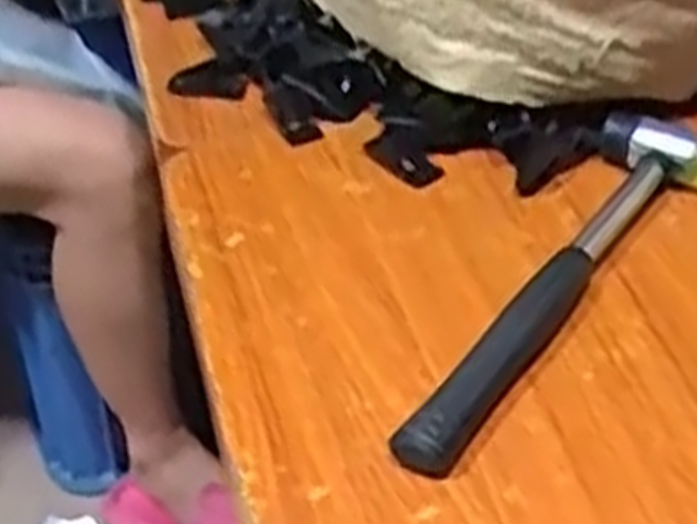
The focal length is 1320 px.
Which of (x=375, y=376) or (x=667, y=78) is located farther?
(x=667, y=78)

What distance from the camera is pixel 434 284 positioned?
1.880 feet

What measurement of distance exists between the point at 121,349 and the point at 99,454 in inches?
5.42

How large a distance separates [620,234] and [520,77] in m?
0.091

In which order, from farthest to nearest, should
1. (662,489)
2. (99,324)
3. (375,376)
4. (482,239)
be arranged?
(99,324), (482,239), (375,376), (662,489)

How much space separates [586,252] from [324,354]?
12.0 cm

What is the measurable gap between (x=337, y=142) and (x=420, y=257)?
106 millimetres

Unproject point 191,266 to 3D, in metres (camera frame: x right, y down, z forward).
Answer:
(-0.070, 0.002, 0.584)

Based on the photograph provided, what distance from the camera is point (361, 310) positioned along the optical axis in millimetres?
562

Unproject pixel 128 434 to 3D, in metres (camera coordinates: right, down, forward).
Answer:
(-0.214, 0.168, 1.269)

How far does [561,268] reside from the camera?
0.561 metres

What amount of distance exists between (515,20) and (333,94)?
0.109 m

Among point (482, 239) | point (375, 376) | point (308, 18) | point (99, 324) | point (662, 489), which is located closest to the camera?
point (662, 489)

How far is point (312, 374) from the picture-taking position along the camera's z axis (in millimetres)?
529

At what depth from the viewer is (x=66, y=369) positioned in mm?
1206

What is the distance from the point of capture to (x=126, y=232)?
3.533ft

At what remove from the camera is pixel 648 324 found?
54.5 centimetres

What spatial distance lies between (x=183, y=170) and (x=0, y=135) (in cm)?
42.1

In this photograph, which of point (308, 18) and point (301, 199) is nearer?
point (301, 199)

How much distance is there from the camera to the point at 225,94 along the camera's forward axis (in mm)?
706

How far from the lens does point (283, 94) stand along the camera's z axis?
2.263 feet

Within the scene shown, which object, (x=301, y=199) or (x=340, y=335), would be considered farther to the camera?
(x=301, y=199)

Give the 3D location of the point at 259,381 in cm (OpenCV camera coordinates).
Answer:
(-3.6, 4.8, 52.4)
